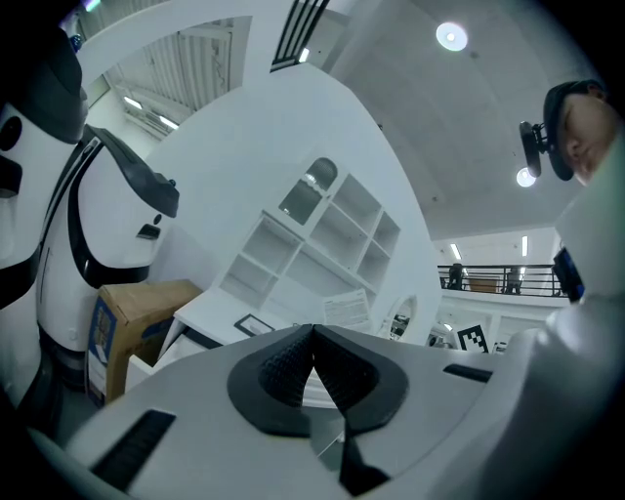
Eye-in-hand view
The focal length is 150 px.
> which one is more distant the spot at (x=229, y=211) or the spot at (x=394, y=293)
The spot at (x=394, y=293)
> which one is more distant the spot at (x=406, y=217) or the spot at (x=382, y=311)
The spot at (x=406, y=217)
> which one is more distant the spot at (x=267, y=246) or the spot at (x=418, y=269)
The spot at (x=418, y=269)
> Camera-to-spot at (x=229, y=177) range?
~0.89 m
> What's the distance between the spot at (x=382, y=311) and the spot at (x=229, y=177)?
~1.76 m
